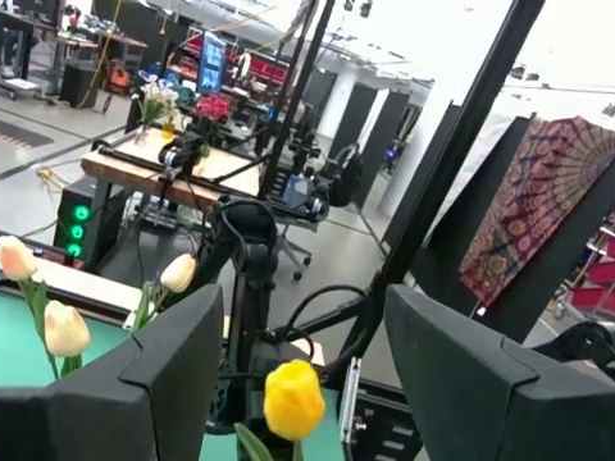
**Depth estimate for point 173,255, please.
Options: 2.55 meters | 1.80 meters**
2.55 meters

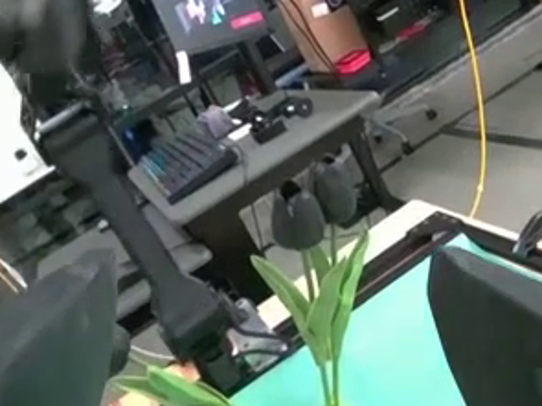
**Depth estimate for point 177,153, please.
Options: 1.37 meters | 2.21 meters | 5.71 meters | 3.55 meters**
1.37 meters

